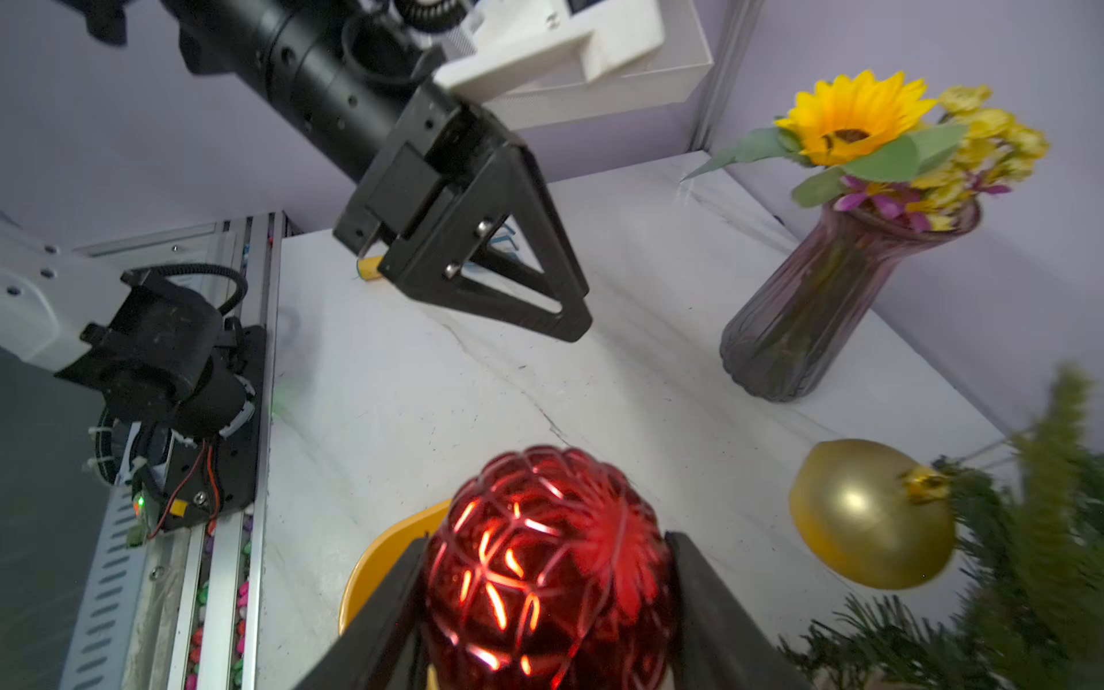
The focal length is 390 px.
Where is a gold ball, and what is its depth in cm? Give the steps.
Pixel: (880, 535)
Opposite edges: (842, 575), (906, 455)
Apparent size = √((906 − 842)² + (575 − 455)²) = 136 px
True size ≈ 5.4 cm
Distance from the camera = focal length × true size ÷ apparent size = 390 × 5.4 ÷ 136 = 15.5 cm
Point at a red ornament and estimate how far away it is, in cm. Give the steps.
Pixel: (515, 549)
Opposite edges: (425, 568), (671, 568)
Apparent size = 671 − 425 = 246 px
True size ≈ 4.7 cm
Distance from the camera = focal length × true size ÷ apparent size = 390 × 4.7 ÷ 246 = 7.5 cm
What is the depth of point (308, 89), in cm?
14.7
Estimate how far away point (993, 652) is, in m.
0.136
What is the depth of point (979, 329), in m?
0.427
